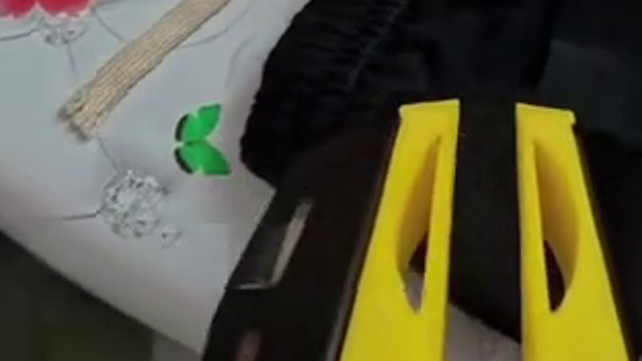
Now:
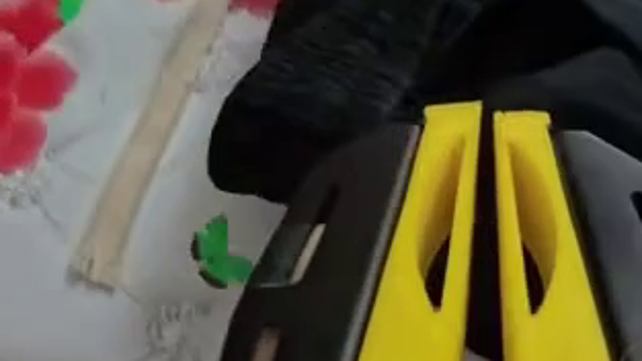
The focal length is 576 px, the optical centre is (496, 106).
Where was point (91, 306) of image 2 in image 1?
[67, 148]
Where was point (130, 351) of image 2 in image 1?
[83, 202]
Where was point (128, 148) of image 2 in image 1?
[162, 20]
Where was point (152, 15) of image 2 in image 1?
out of view
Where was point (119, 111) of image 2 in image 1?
out of view
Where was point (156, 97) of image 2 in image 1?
out of view
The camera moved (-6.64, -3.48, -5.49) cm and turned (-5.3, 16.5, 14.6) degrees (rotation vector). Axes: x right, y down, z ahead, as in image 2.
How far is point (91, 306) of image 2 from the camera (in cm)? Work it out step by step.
In image 1: (67, 148)
Lens distortion: too large to triangulate
Estimated depth ≈ 23.7 cm
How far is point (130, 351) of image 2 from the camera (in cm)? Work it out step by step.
In image 1: (83, 202)
Lens distortion: too large to triangulate
Estimated depth ≈ 23.8 cm
